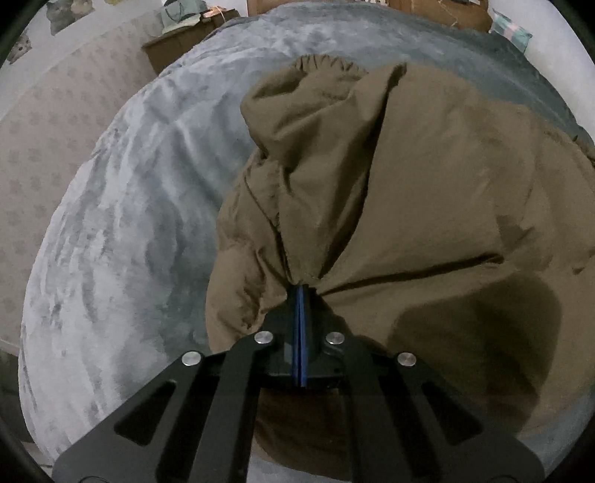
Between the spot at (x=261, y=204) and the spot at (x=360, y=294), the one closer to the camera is the spot at (x=360, y=294).
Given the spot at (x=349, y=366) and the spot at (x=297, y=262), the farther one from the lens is the spot at (x=297, y=262).
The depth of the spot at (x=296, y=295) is 0.109 m.
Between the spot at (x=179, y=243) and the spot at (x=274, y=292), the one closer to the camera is the spot at (x=274, y=292).
